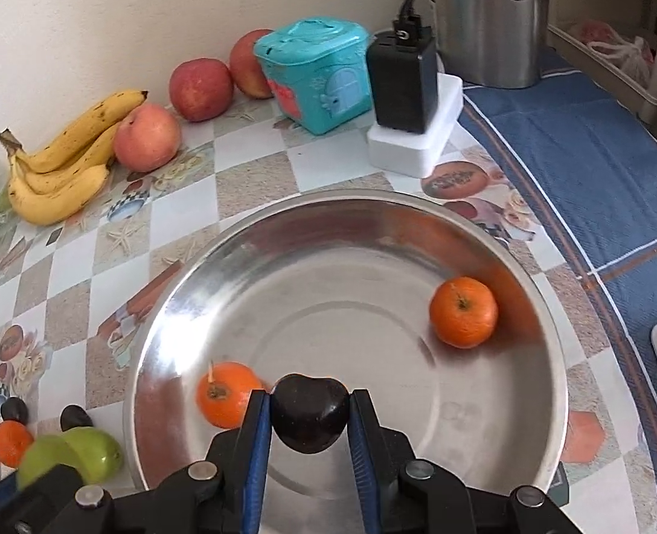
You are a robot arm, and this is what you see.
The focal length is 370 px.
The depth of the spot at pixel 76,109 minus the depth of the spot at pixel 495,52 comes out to 8.6 centimetres.
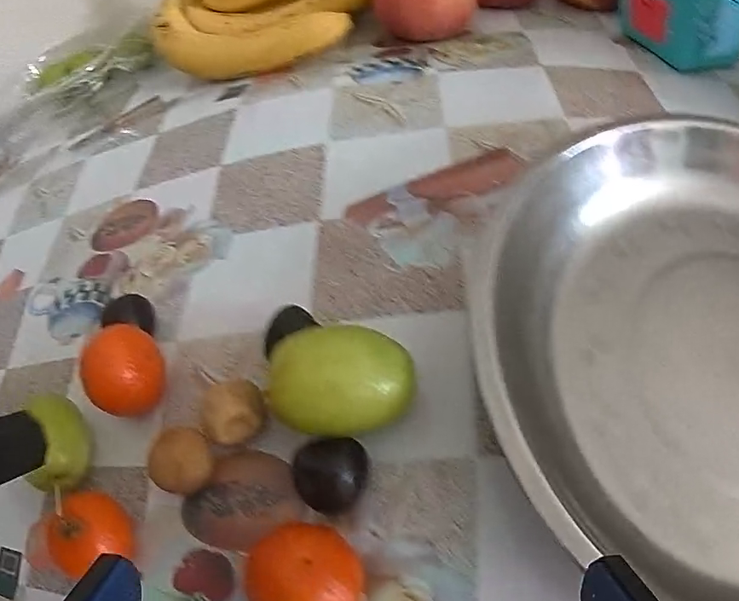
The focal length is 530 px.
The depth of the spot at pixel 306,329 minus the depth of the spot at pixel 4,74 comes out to -30.0 centimetres.
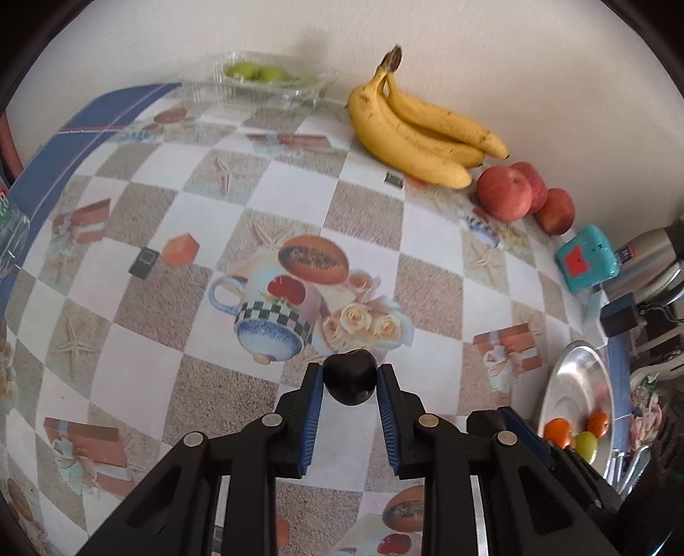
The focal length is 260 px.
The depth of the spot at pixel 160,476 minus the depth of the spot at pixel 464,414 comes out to -13.2 centimetres.
